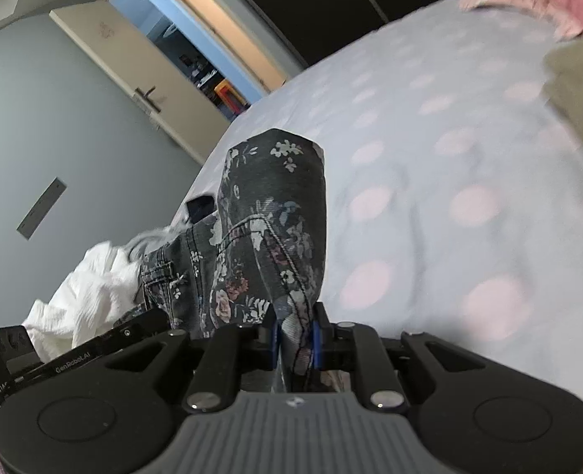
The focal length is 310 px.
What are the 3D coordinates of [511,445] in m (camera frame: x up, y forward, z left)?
(-0.039, 0.036, -0.040)

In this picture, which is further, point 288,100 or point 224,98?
point 224,98

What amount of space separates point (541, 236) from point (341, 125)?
2.059ft

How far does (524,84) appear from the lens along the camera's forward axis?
0.427m

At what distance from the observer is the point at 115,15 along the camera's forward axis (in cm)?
198.3

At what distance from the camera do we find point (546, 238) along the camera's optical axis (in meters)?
0.271

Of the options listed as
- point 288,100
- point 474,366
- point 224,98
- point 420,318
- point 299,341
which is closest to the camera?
point 474,366

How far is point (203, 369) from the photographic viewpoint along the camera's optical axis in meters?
0.068

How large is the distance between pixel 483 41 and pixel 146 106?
7.685 ft

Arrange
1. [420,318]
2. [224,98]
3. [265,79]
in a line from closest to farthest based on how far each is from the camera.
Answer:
1. [420,318]
2. [265,79]
3. [224,98]

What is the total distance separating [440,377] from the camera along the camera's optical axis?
61 millimetres

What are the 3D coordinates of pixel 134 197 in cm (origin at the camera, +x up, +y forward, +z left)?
(28.1, 204.2, 114.5)

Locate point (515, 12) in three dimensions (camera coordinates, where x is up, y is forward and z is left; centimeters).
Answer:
(64.9, 53.0, -64.7)

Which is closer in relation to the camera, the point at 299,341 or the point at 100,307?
the point at 299,341

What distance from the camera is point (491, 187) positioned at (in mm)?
369

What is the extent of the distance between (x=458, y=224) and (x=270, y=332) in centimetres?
36.4

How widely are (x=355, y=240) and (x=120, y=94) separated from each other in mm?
2524

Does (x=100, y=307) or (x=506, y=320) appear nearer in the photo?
(x=506, y=320)

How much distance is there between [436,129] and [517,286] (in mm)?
372

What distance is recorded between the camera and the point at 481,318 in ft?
0.920

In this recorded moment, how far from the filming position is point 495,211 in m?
0.344

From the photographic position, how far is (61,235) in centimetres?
153.6

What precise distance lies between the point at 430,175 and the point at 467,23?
2.598 feet
